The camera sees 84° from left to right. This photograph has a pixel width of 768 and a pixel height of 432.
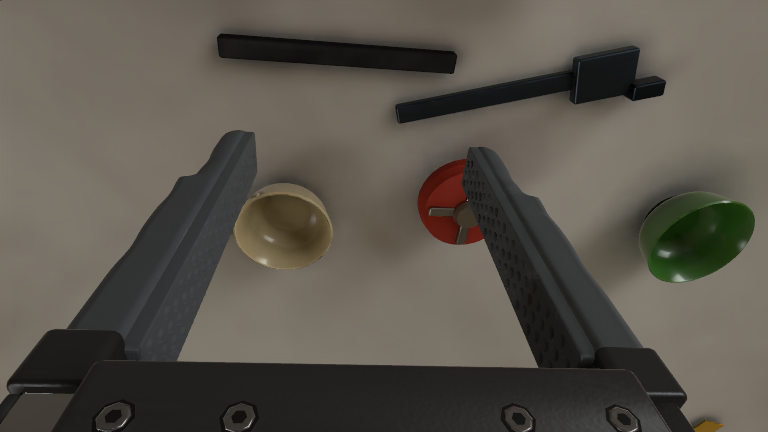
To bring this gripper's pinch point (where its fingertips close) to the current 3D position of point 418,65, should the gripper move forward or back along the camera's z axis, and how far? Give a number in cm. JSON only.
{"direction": "forward", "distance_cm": 12.9}

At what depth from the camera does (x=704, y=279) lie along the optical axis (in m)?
0.467

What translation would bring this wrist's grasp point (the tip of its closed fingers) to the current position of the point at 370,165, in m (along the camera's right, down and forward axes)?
(-0.003, -0.019, 0.181)

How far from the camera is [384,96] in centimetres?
31.6

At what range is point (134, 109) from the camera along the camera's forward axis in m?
0.303

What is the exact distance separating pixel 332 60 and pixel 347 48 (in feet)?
0.042

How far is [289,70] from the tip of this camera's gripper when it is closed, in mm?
164

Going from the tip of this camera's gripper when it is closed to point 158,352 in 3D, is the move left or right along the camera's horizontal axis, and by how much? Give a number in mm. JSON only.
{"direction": "left", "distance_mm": 35}

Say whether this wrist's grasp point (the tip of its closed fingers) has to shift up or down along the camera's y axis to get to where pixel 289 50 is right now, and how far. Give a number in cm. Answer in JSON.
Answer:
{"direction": "up", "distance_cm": 8.7}

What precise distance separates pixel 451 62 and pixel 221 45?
153 mm

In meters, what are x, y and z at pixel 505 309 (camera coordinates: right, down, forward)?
(0.132, 0.102, 0.464)

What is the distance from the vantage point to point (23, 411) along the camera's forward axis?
61 mm

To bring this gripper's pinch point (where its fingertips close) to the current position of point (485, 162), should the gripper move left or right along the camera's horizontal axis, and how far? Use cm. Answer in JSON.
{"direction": "right", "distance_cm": 4.5}

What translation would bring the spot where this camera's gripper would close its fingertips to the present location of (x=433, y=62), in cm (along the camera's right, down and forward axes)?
(4.2, -8.4, 12.8)

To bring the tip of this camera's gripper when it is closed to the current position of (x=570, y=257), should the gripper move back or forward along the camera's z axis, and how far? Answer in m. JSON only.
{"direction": "back", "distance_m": 0.058}

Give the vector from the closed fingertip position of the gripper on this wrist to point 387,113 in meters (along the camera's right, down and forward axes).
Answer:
(0.011, -0.055, 0.157)

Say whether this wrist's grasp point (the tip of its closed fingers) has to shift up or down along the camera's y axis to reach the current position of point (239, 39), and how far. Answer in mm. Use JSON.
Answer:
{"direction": "up", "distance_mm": 91}

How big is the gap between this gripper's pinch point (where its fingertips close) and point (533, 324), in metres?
0.091

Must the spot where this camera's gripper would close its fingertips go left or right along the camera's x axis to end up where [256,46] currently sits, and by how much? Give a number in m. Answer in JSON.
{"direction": "left", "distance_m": 0.075}
